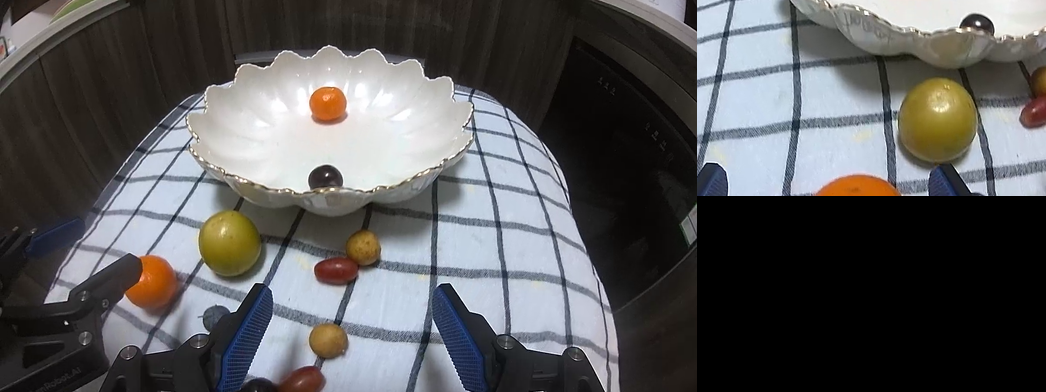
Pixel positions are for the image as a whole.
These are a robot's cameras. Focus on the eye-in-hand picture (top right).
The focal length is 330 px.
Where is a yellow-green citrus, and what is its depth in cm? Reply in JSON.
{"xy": [937, 119], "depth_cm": 16.7}
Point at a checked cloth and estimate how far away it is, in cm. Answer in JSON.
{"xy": [734, 92], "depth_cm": 23.6}
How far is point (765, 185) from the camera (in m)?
0.186
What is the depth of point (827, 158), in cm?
19.7
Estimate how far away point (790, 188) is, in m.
0.184
